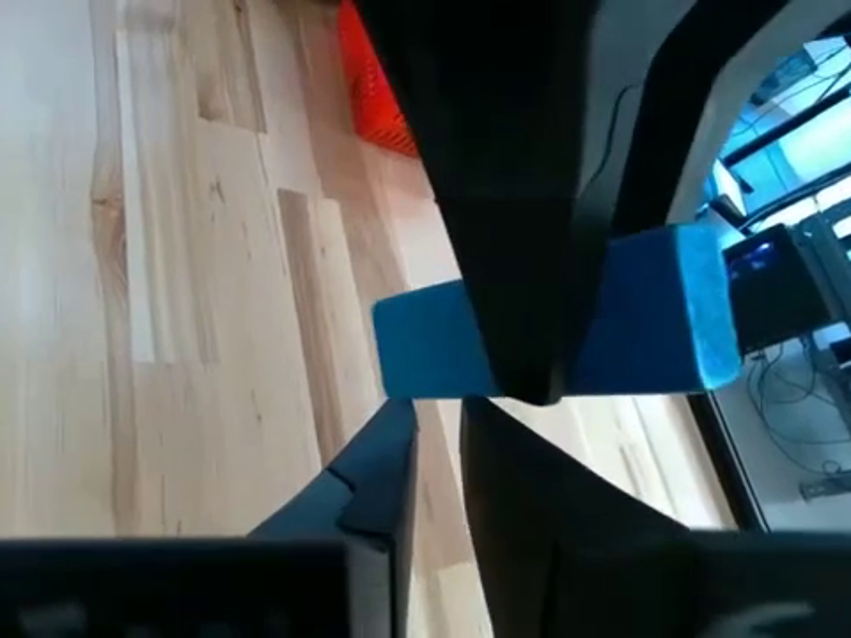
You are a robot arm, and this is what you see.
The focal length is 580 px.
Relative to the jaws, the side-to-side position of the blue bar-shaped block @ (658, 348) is 3.4 cm right.
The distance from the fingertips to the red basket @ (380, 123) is 33.5 cm.
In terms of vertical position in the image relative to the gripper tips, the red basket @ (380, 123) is further up.
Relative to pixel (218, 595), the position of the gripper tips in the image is higher.
